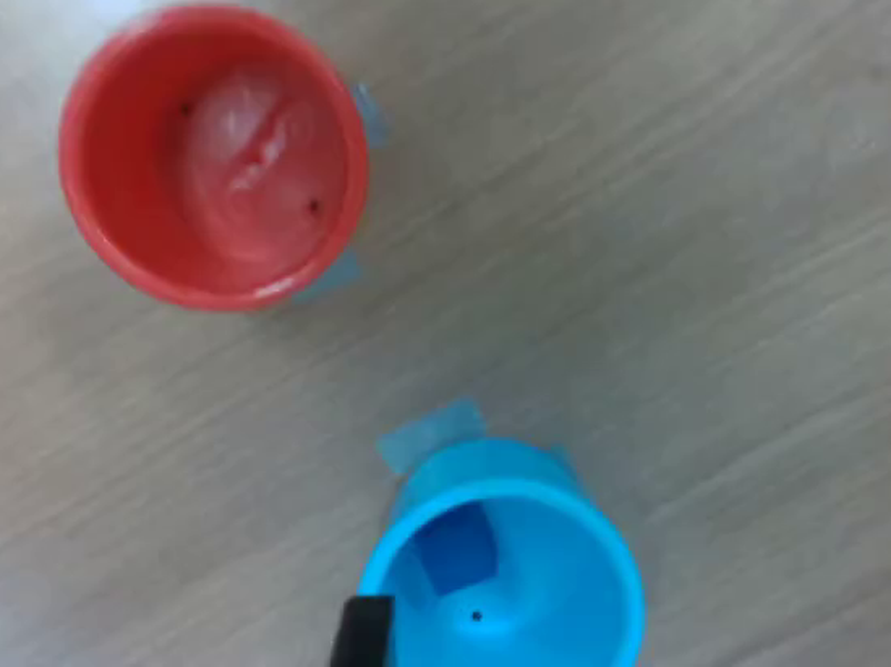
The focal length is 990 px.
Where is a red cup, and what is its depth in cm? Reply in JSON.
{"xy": [216, 152], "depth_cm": 37.9}
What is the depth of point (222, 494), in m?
0.41
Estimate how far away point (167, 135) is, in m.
0.37
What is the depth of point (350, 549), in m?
0.42
